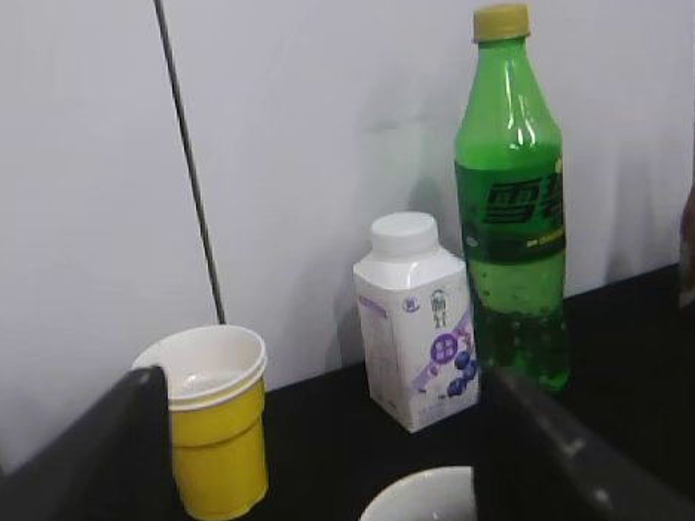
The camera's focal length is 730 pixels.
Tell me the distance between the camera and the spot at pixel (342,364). The photo places the spot at pixel (342,364) at a depth of 52.2 centimetres.
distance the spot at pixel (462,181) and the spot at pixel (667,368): The spot at pixel (462,181) and the spot at pixel (667,368) are 17.7 centimetres apart.
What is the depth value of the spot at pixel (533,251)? The depth at the spot at pixel (533,251) is 42.5 centimetres.
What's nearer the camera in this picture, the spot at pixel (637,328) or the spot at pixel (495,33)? In the depth comparison of the spot at pixel (637,328) and the spot at pixel (495,33), the closer one is the spot at pixel (495,33).
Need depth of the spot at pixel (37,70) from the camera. Measured from the camera, the spot at pixel (37,70) is 38.9 centimetres away.
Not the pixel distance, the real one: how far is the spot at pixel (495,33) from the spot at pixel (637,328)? In the real scene, the spot at pixel (495,33) and the spot at pixel (637,328) are separated by 24.0 centimetres, point to point.
